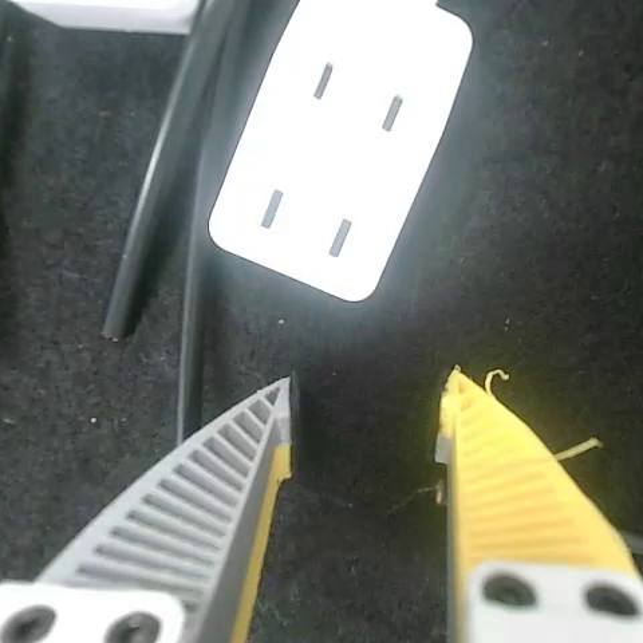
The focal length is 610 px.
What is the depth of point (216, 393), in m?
0.127
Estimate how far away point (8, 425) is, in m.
0.126
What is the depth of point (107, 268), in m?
0.121
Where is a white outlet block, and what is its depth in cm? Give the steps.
Pixel: (342, 149)
Endpoints: (257, 97), (427, 165)
Size in the image = √((427 − 257)² + (165 − 97)²) = 183 px
Physical size ≈ 2.9 cm
Depth = focal length × physical size ÷ size in the image = 610 × 2.9 ÷ 183 = 9.7 cm
